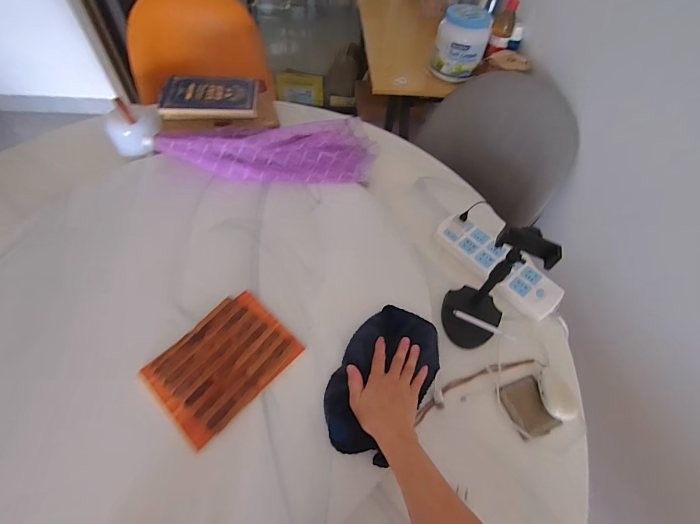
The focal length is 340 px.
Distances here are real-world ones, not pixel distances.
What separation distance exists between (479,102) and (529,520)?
36.95 inches

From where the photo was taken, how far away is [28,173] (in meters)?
0.738

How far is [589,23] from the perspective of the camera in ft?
3.025

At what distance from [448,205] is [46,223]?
0.844 metres

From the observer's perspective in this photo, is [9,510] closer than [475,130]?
Yes

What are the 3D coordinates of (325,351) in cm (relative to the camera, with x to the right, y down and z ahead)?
(-4.0, 14.6, 54.8)

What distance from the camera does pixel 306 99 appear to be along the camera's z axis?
2.136 meters

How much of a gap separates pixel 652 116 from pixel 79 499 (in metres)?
1.288

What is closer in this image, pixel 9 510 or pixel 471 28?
pixel 9 510

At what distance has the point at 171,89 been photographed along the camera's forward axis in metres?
0.801

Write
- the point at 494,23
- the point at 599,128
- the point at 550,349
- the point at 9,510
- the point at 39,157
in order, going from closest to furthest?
the point at 9,510 < the point at 550,349 < the point at 39,157 < the point at 599,128 < the point at 494,23

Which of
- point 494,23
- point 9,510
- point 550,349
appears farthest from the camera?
point 494,23

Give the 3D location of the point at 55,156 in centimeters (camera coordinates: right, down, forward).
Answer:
(-66.8, -23.9, 76.4)

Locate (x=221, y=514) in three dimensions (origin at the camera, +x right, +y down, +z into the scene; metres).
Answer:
(-0.163, 0.321, 0.428)

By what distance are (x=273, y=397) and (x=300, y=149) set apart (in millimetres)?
512

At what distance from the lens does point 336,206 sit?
2.396 ft

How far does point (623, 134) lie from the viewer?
0.841 meters

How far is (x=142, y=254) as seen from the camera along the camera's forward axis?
645 mm

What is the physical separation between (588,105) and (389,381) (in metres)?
0.953

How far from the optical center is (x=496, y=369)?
588mm

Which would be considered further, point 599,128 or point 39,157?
point 599,128

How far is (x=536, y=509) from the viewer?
467 millimetres

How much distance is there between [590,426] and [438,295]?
565mm
